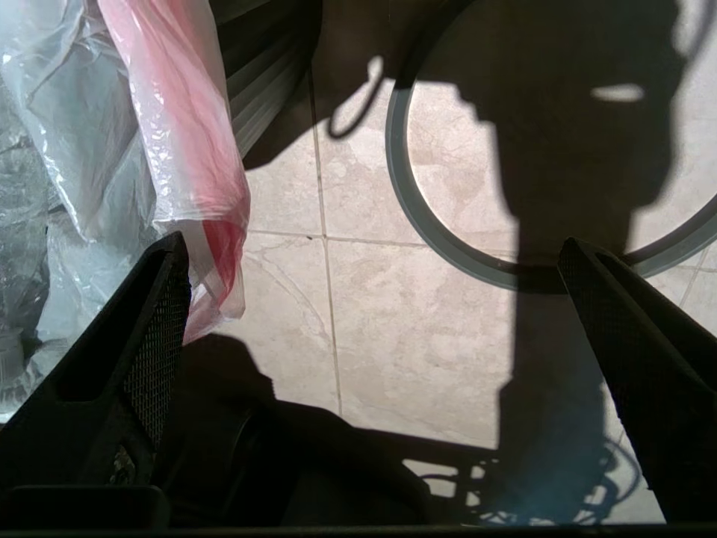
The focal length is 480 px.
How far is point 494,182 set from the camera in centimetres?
38.3

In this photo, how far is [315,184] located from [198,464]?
33.3 centimetres

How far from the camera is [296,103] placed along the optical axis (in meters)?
0.380

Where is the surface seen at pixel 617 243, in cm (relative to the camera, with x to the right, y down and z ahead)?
(20.6, -2.1, 39.0)

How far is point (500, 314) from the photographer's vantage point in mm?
457

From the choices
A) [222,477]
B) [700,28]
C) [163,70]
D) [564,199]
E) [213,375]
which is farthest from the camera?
[213,375]

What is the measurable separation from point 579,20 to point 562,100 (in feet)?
0.164

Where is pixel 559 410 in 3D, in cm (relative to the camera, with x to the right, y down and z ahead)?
(21.0, 14.9, 51.1)

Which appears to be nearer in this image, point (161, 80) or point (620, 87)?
point (161, 80)

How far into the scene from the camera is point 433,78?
0.346 metres

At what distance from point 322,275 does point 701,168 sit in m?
0.315

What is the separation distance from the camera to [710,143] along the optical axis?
33.2 cm

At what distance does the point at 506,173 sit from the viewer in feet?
1.236

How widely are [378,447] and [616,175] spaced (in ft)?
1.397

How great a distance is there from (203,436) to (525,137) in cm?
45.3

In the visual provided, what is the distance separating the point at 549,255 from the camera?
0.410m

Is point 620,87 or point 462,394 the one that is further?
point 462,394

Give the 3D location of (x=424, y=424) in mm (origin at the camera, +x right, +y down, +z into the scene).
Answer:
(77, 182, 569)

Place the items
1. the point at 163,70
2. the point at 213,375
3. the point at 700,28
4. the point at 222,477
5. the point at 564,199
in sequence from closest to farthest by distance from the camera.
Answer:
the point at 163,70, the point at 700,28, the point at 564,199, the point at 222,477, the point at 213,375

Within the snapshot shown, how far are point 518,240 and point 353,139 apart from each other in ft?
0.527

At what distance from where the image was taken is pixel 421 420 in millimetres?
567

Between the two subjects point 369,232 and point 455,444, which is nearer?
point 369,232

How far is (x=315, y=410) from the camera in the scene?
1.961 ft
